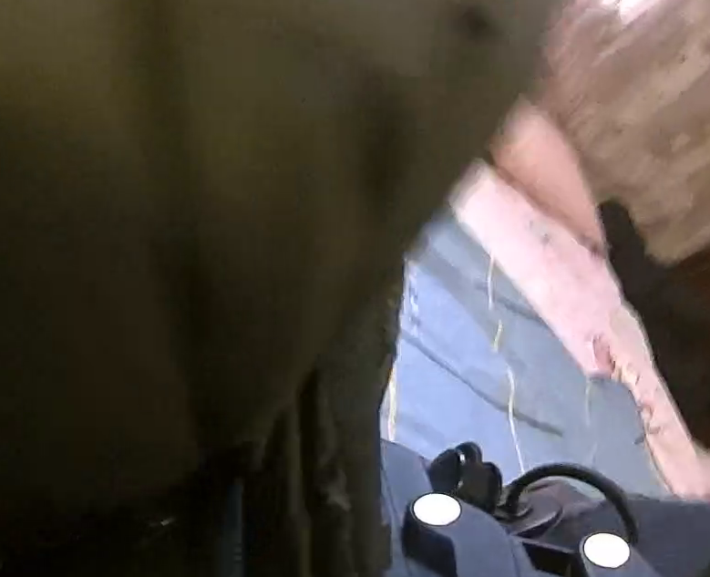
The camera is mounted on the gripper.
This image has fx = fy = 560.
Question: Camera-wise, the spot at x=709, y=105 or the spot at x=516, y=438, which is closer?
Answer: spot at x=516, y=438

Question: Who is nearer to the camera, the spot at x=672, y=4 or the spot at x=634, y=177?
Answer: spot at x=672, y=4

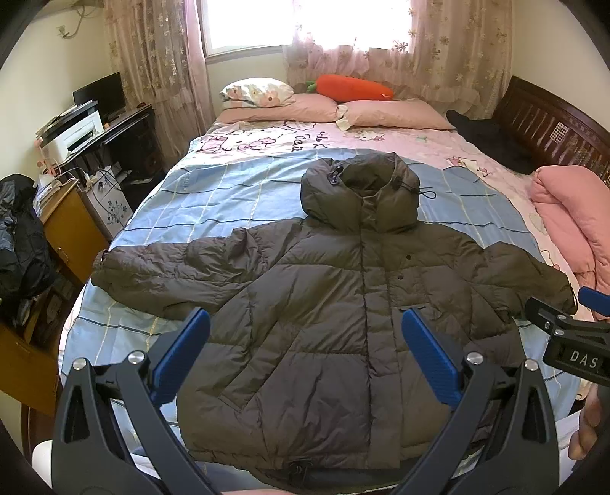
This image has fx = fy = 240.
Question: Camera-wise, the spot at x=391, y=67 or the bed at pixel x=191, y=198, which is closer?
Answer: bed at pixel x=191, y=198

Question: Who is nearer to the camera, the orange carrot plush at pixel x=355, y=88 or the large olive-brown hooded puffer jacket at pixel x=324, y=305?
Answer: large olive-brown hooded puffer jacket

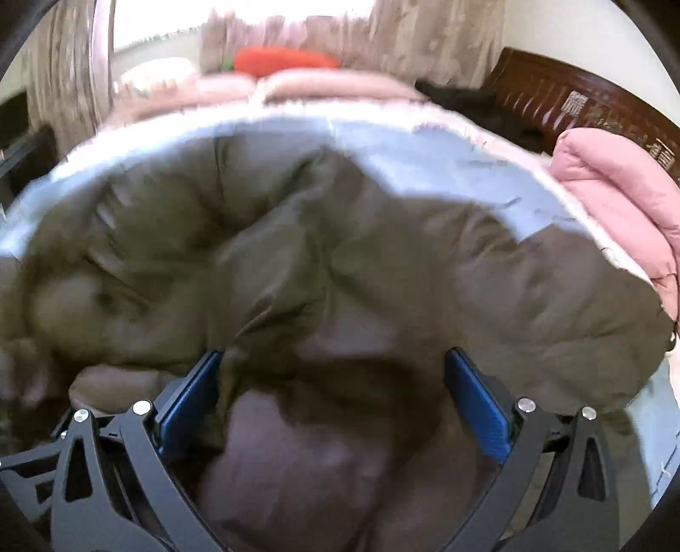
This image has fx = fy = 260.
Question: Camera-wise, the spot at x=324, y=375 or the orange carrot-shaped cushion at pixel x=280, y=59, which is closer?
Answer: spot at x=324, y=375

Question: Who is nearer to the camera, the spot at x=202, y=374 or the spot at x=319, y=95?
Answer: spot at x=202, y=374

